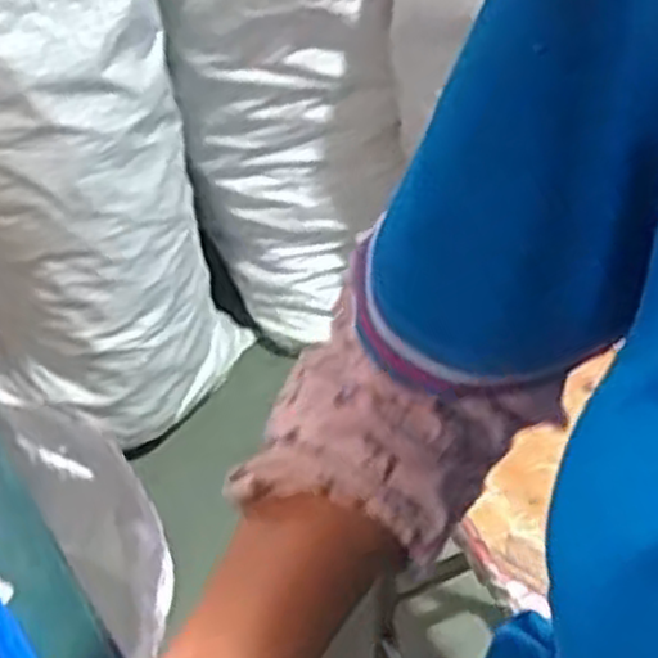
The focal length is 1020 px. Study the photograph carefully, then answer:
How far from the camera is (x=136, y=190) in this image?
1.298 meters

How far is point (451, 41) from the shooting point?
1358 millimetres

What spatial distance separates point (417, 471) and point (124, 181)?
0.991 meters

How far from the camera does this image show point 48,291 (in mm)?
1266

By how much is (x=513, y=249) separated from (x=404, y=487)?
0.318ft

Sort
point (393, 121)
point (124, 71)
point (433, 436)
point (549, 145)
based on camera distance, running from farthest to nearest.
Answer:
point (393, 121), point (124, 71), point (433, 436), point (549, 145)

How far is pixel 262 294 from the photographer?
164.4 cm

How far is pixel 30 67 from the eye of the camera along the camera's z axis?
3.569 ft

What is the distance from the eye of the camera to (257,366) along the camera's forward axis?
172.5 centimetres

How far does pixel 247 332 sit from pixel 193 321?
0.510ft

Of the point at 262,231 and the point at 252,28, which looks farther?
the point at 262,231

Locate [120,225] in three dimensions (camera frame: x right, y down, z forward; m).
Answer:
(-0.266, -0.131, 1.287)

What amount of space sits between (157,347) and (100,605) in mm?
669

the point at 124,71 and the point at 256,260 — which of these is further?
the point at 256,260

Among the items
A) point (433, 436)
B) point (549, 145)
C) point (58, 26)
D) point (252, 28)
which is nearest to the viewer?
point (549, 145)

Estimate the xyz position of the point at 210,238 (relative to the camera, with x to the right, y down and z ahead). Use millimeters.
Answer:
(-181, -136, 1540)

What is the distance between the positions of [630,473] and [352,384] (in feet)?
0.421

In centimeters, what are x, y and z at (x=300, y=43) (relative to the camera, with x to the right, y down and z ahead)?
(-4.1, -38.4, 140.2)

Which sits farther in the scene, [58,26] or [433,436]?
[58,26]

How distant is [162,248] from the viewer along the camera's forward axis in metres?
1.396

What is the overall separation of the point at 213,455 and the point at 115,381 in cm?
31.8

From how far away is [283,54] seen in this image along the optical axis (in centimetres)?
140.9

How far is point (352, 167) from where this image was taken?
159.7 cm
